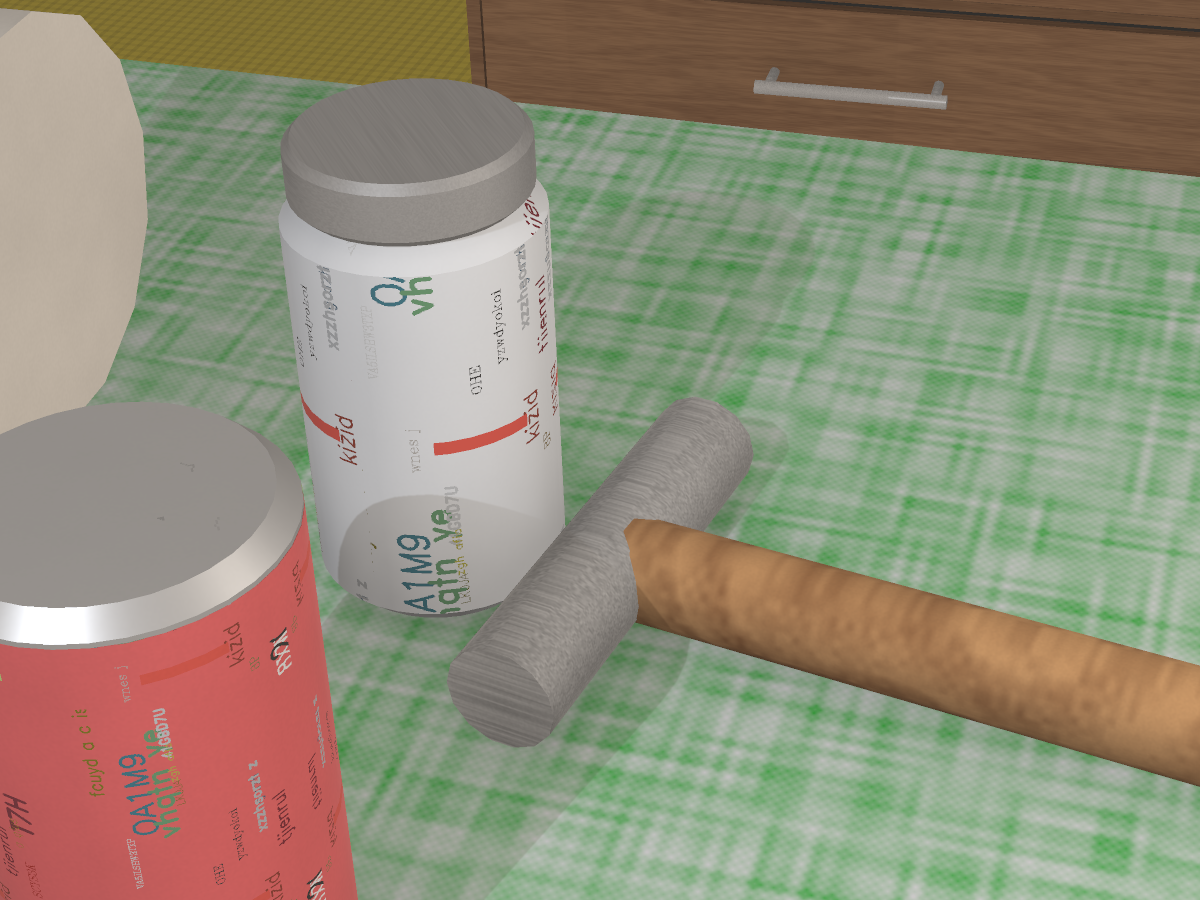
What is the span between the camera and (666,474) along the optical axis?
526mm

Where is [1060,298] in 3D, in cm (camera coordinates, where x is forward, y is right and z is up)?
(63.8, 13.5, 4.5)

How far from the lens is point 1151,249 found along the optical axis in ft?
2.166

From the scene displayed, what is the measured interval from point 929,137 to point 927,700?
1.311 m

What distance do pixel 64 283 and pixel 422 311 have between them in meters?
0.075

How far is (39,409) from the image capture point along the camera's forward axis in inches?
17.83

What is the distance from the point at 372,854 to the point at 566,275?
24.5cm

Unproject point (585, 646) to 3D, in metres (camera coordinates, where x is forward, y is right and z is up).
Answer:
(0.485, -0.003, -0.044)

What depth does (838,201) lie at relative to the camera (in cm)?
69.2

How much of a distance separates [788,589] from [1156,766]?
89 millimetres

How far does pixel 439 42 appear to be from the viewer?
2.917 meters

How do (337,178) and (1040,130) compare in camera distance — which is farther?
(1040,130)

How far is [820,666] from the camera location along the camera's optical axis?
19.29 inches

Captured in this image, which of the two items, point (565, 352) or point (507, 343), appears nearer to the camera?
point (507, 343)

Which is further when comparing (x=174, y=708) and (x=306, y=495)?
(x=306, y=495)

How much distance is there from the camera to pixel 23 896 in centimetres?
37.4

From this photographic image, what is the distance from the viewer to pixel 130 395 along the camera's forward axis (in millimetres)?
611
